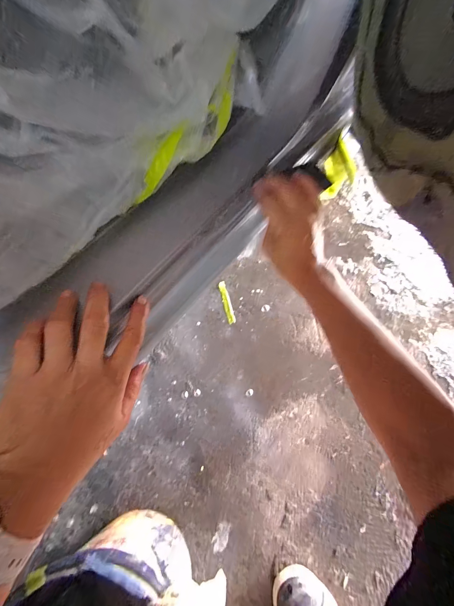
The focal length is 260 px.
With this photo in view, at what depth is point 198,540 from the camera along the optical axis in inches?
18.70

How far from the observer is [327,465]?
536mm

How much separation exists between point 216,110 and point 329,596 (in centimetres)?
75.3

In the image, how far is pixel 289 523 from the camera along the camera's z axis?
0.493 m

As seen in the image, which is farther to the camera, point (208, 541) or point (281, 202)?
point (208, 541)

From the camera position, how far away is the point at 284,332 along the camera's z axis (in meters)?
0.648

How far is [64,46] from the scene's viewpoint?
179 mm

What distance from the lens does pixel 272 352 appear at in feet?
2.051

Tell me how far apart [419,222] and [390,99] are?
0.122 metres

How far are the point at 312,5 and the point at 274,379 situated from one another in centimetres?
62.2

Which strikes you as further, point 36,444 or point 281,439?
point 281,439

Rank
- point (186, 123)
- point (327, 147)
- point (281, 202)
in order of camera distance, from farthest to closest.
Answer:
1. point (327, 147)
2. point (281, 202)
3. point (186, 123)

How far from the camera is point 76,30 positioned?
0.178 m

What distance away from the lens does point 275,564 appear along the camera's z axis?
466 millimetres

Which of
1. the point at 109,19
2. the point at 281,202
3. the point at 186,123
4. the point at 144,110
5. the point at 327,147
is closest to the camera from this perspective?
the point at 109,19

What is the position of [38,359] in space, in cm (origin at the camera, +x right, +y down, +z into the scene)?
(-15.1, 4.5, 20.8)

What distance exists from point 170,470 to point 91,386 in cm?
39.9

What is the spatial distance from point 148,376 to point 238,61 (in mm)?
571

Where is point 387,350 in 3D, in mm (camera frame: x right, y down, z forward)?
(178, 53, 288)

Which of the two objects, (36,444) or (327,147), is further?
(327,147)

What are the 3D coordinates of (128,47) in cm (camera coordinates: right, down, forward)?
(-7.8, -20.1, 20.4)

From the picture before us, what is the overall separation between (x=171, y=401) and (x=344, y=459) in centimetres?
38.4

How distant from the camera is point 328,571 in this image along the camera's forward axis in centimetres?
46.6
